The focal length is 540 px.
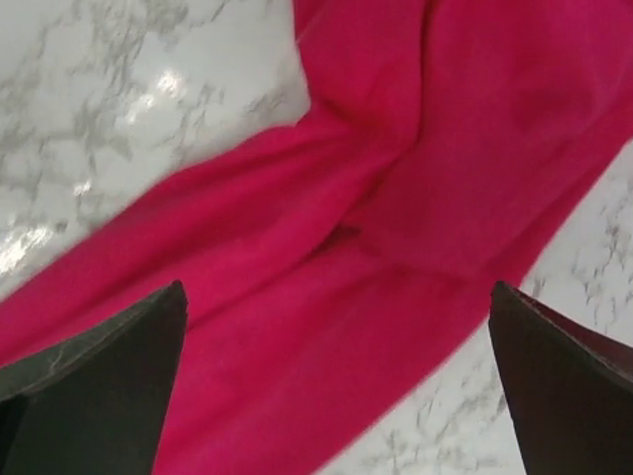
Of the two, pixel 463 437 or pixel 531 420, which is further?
pixel 463 437

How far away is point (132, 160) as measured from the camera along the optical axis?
27.5cm

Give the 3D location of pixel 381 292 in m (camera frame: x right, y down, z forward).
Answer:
(0.034, 0.028, 0.275)

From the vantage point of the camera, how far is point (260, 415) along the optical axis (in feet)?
0.96

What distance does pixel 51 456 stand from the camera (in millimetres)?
84

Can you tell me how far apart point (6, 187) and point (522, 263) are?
267mm

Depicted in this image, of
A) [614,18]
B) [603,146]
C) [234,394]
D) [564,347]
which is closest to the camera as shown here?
[564,347]

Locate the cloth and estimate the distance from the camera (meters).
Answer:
(456, 165), 0.244 meters

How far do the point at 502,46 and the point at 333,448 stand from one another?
227 millimetres

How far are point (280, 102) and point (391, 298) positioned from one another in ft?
0.37

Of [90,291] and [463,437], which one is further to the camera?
[463,437]

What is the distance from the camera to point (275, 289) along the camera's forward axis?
266 millimetres

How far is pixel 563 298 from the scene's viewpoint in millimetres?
292

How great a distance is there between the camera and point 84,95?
0.882ft

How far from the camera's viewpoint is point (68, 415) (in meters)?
0.09

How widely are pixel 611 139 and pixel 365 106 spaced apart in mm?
125

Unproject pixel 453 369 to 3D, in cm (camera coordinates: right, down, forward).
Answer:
(7.7, 7.4, 29.9)

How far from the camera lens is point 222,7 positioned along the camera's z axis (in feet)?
0.85
